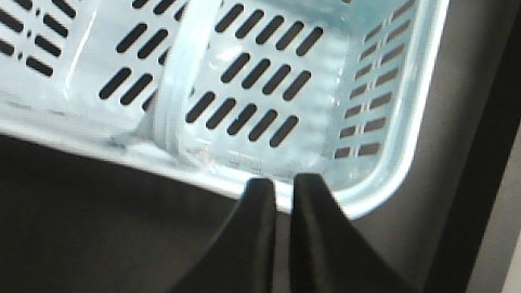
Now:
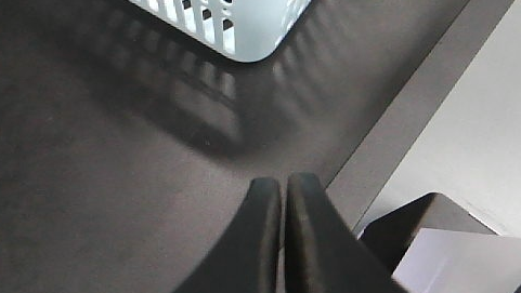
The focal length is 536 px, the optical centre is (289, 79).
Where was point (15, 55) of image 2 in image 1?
[116, 245]
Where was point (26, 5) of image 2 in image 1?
[101, 189]
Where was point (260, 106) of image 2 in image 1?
hidden
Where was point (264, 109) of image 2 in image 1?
hidden
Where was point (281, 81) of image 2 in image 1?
hidden
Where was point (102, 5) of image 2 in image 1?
hidden
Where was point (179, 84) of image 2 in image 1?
hidden
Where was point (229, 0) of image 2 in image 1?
hidden
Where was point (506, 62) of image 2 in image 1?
out of view
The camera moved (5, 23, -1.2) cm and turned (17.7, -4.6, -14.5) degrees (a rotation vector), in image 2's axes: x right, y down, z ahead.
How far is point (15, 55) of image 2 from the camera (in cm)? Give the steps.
Same point in image 1: (116, 245)
Lens distortion: small
With the camera's turn undone = (116, 245) rotated by (-17.7, 4.6, 14.5) degrees = (79, 390)
Shift in y = 390 − 55 = 335 px
Pixels from centre = 390 − 79 = 311 px
Depth = (focal length × move down − pixels from centre × move ahead) ÷ shift = (536 × 23 − 311 × (-1.2)) ÷ 335 = (12328 − (-373.2)) ÷ 335 = 12701.2 ÷ 335 = 37.9 cm
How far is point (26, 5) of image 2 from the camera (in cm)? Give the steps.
Same point in image 1: (101, 189)
Lens distortion: small
With the camera's turn undone = (101, 189) rotated by (-17.7, 4.6, 14.5) degrees = (86, 319)
Shift in y = 319 − 5 = 314 px
Pixels from centre = 319 − 79 = 240 px
Depth = (focal length × move down − pixels from centre × move ahead) ÷ shift = (536 × 23 − 240 × (-1.2)) ÷ 314 = (12328 − (-288)) ÷ 314 = 12616 ÷ 314 = 40.2 cm
